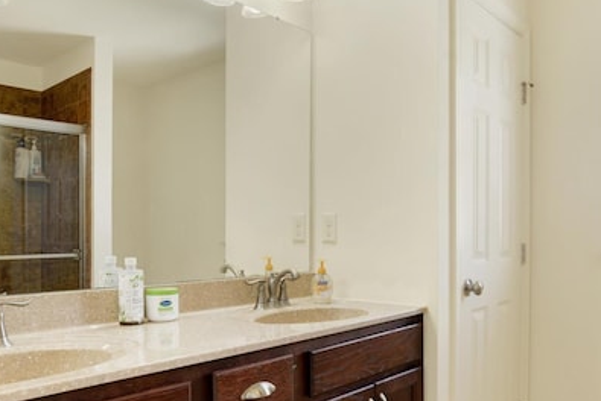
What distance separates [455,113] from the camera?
1.99 metres

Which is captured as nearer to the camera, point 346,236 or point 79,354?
point 79,354

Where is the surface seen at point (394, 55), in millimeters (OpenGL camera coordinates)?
(362, 549, -2062)

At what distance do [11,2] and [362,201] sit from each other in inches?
50.0

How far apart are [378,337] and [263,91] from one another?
3.72 ft

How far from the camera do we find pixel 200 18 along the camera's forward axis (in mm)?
2076

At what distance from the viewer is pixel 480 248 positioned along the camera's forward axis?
2.13 m

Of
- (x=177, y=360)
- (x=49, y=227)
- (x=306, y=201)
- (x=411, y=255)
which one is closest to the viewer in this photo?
(x=177, y=360)

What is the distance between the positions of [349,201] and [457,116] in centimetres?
54

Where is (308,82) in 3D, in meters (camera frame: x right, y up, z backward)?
(0.04, 0.50, -2.34)

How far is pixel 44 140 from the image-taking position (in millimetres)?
1656

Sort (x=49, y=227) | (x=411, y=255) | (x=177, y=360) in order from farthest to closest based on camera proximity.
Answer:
(x=411, y=255)
(x=49, y=227)
(x=177, y=360)

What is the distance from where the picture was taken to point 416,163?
77.7 inches

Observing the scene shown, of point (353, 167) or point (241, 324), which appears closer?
point (241, 324)

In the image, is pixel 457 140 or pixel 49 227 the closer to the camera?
pixel 49 227

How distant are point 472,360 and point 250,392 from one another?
112cm

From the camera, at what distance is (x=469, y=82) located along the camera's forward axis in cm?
210

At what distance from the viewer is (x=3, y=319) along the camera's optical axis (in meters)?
1.48

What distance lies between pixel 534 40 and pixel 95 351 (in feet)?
7.51

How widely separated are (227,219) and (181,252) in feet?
0.84

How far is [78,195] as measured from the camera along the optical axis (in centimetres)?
174

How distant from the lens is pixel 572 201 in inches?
93.1

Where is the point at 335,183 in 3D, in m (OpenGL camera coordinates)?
(0.15, 0.07, -2.24)
